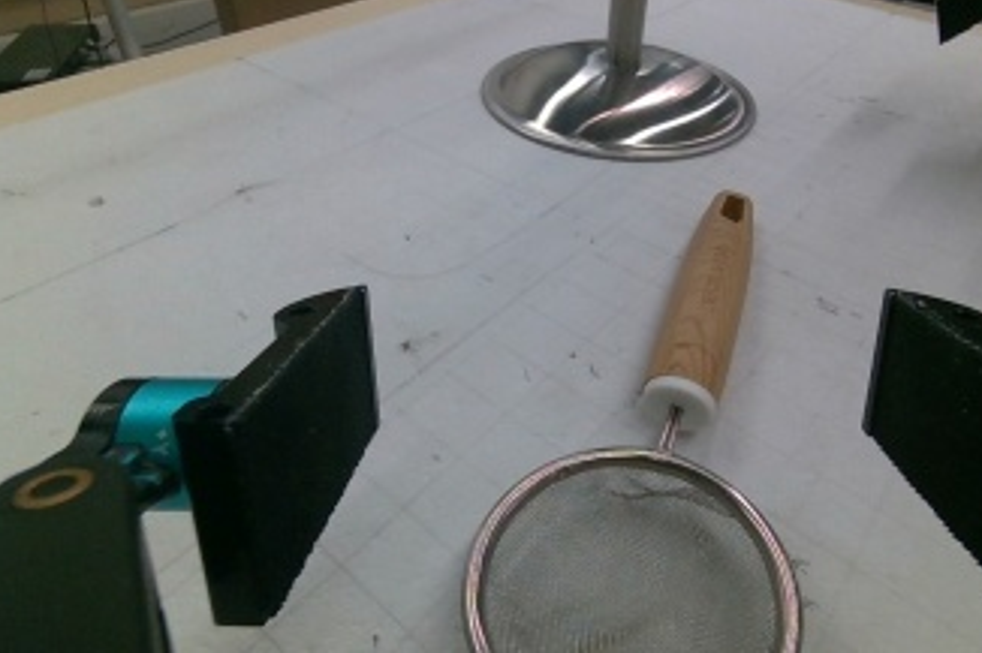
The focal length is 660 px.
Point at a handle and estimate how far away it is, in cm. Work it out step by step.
Position in the image: (691, 353)
Opposite edges: (672, 301), (736, 318)
Size in the image = sqrt((736 - 672)^2 + (318 - 301)^2) = 66 px
Physical size ≈ 2.0 cm
Depth = focal length * physical size / size in the image = 660 * 2.0 / 66 = 20.0 cm
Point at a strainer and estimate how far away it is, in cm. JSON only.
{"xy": [631, 558], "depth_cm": 15.8}
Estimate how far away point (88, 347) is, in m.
0.199
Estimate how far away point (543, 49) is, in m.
0.390
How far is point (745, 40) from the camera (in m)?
0.443
